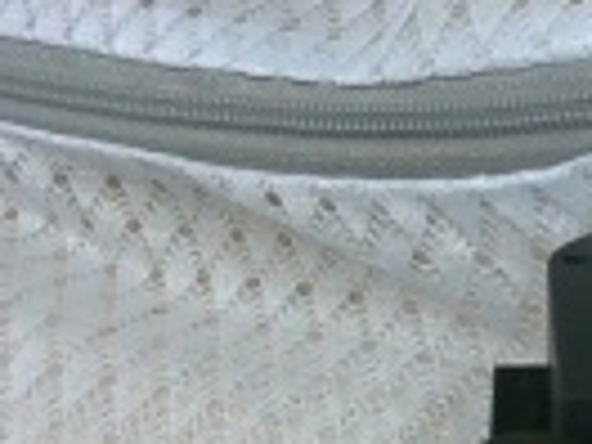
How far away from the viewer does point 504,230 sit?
121 millimetres

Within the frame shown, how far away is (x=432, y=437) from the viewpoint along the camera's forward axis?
11.0cm

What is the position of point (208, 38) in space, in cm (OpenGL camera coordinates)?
(-1.2, 2.8, -15.9)

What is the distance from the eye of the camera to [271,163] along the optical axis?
0.14 metres

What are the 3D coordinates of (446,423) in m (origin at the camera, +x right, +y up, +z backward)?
(0.017, -0.023, -0.110)

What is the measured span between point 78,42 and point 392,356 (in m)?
0.07

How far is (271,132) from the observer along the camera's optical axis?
0.14 metres

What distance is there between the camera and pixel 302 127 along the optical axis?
139 mm

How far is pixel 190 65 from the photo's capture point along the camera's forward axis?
15.4cm

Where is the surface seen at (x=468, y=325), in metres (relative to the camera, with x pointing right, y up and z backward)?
(0.022, -0.013, -0.120)

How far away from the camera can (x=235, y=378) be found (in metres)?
0.12

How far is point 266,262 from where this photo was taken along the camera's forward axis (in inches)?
5.29

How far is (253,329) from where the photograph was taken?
5.03 inches

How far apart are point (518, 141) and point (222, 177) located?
0.04 meters
